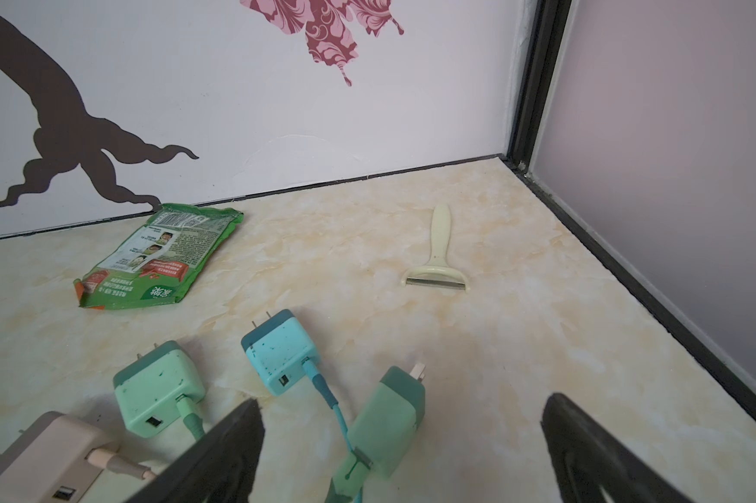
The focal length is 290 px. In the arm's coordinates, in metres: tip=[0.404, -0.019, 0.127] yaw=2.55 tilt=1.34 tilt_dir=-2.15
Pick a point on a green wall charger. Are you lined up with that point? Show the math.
Green wall charger: at (390, 421)
Going straight down, the gripper lands at: (412, 500)
Error right in the image ~ -0.010 m
Error up in the image ~ 0.025 m
Image right, in the arm's axes = (cos(yaw), sin(yaw)) = (cos(2.55), sin(2.55)) = (-0.830, 0.558)
Image up, in the arm's axes = (-sin(yaw), cos(yaw)) = (-0.558, -0.830)
Move = error right * image right + error up * image up = -0.010 * (-0.830, 0.558) + 0.025 * (-0.558, -0.830) = (-0.006, -0.026) m
Goal = tip + move = (0.404, -0.019) + (-0.006, -0.026) = (0.398, -0.045) m
Distance to move = sqrt((-0.006)**2 + (-0.026)**2) = 0.027 m
Lined up (within 0.02 m)? 0.027 >= 0.02, so no
